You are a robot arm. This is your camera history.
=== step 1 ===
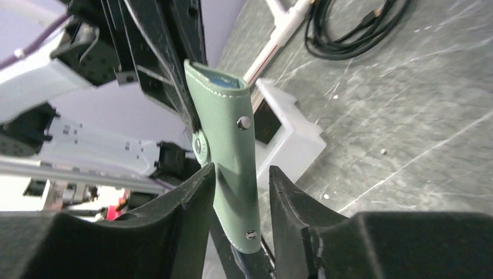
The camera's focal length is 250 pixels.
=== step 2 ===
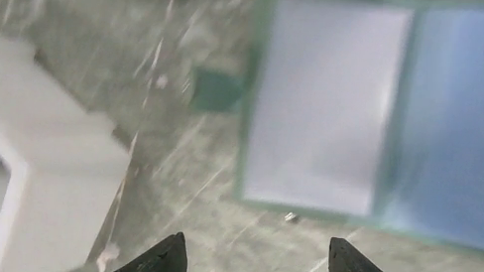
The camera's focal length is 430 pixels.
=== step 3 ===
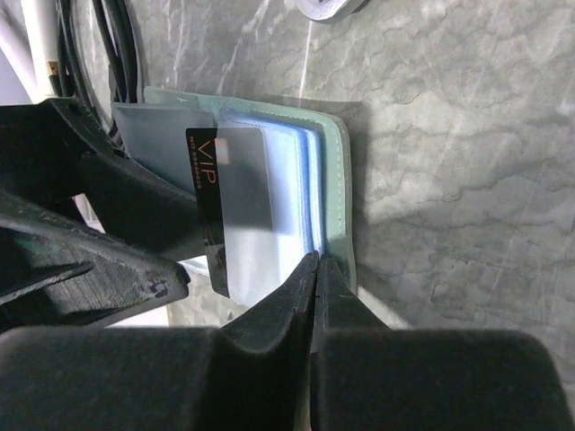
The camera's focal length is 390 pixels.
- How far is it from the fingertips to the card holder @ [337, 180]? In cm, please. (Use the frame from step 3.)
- From the fingertips, the distance to the card holder @ [337, 180] comes to 3.4 centimeters.
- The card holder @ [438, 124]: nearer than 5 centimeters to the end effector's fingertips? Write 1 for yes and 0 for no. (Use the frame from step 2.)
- 0
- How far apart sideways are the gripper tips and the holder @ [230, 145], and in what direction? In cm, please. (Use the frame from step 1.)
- The lateral move that lines the hand up with the holder @ [230, 145] is 0.5 centimeters left.
